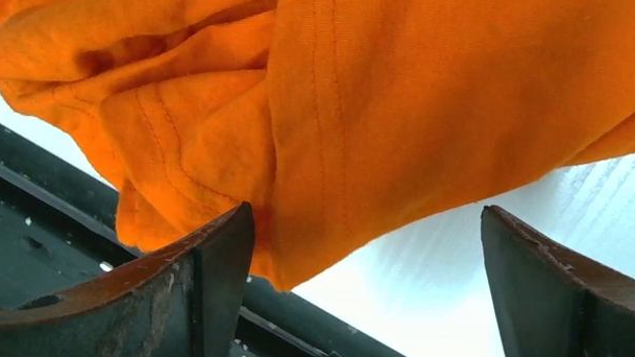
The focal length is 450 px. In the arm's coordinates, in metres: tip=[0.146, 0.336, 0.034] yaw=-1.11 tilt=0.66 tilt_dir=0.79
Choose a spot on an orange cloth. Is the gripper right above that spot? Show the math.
Orange cloth: pixel (340, 60)
Where the gripper would land: (366, 213)
Error right in the picture ≈ -0.004 m
Error up in the picture ≈ 0.050 m
Picture right, in the arm's axes = (cos(yaw), sin(yaw)) = (cos(-1.11), sin(-1.11)) = (0.445, -0.896)
Picture up, in the arm's axes = (-sin(yaw), cos(yaw)) = (0.896, 0.445)
Move = error right × picture right + error up × picture up = -0.004 × (0.445, -0.896) + 0.050 × (0.896, 0.445) = (0.043, 0.026) m
Target = tip + move = (0.146, 0.336) + (0.043, 0.026) = (0.189, 0.362) m
Length of the move = √(0.043² + 0.026²) = 0.050 m
Lined up (within 0.02 m)? 0.050 ≥ 0.02, so no
